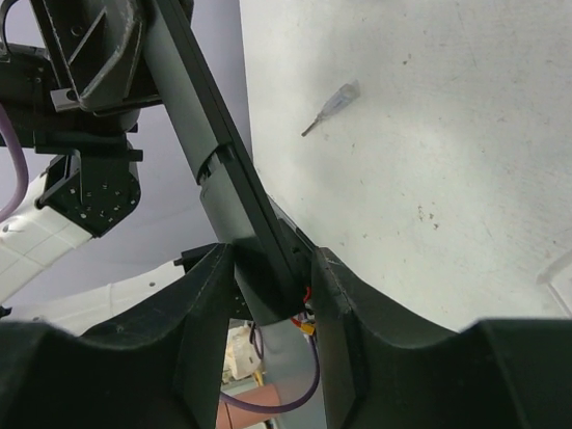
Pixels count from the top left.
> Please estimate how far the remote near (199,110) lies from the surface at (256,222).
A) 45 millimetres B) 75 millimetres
A) 45 millimetres
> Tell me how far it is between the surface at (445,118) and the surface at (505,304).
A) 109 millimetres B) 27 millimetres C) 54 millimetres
A) 109 millimetres
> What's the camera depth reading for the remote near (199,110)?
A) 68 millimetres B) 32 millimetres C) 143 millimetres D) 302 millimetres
C) 143 millimetres
